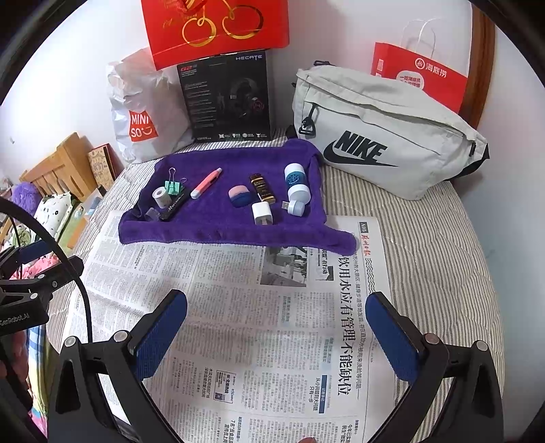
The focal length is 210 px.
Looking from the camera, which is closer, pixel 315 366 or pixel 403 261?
pixel 315 366

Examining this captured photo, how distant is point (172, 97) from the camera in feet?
1.27

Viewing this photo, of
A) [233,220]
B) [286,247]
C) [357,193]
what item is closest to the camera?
[286,247]

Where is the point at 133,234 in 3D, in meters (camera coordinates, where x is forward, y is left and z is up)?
(0.311, 0.255, -0.005)

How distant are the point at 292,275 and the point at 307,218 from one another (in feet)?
0.32

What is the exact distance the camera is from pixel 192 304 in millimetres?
250

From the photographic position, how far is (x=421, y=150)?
0.27 metres

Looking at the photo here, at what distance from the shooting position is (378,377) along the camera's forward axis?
0.597 ft

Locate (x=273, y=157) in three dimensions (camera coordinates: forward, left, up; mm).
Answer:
(406, 8, 151)

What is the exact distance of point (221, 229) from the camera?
0.28 m

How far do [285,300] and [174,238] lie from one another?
19.9 cm

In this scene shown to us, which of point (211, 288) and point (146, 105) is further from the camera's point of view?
point (146, 105)

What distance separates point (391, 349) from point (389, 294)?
0.657ft

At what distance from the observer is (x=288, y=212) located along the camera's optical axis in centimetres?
32.4

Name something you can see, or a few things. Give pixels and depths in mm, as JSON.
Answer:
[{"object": "grey pouch", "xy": [388, 136], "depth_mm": 295}]

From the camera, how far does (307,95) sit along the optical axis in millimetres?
339

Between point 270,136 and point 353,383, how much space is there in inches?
20.40

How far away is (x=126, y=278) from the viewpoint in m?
0.27
